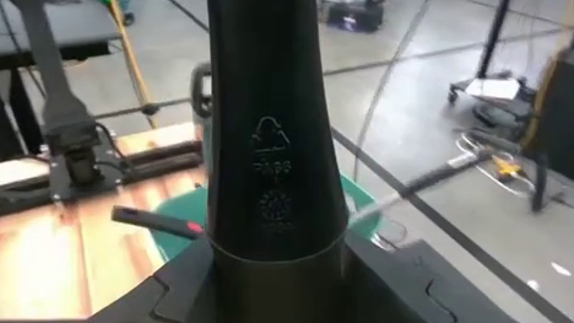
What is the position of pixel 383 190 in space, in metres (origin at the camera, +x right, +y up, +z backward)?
(0.508, -0.160, -2.175)

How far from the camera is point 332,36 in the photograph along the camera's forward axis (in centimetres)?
437.9

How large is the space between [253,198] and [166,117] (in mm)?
2883

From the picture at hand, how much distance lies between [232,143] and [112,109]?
3118 mm

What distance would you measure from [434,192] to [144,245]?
6.043 ft

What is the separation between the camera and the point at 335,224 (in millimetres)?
82

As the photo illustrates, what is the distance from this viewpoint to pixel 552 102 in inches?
86.44

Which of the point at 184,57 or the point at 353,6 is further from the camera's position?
the point at 353,6

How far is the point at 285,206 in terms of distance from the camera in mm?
77

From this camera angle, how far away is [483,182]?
2.239m

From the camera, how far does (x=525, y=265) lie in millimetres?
1746

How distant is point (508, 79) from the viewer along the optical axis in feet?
9.732

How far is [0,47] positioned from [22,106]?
1.573 feet

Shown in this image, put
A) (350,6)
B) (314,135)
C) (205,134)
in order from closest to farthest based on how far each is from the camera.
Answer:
1. (314,135)
2. (205,134)
3. (350,6)

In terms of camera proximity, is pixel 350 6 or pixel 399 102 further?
pixel 350 6

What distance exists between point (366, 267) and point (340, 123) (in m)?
2.743

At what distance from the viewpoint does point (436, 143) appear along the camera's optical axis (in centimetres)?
259.9

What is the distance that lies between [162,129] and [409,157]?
6.050 ft

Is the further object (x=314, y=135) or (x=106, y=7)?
(x=106, y=7)

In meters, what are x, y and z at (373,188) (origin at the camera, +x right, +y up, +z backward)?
(0.459, -0.148, -2.192)

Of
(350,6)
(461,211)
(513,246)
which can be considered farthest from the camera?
(350,6)

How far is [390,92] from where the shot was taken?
3203 millimetres

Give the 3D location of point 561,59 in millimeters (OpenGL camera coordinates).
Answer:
(1355, 503, -2119)
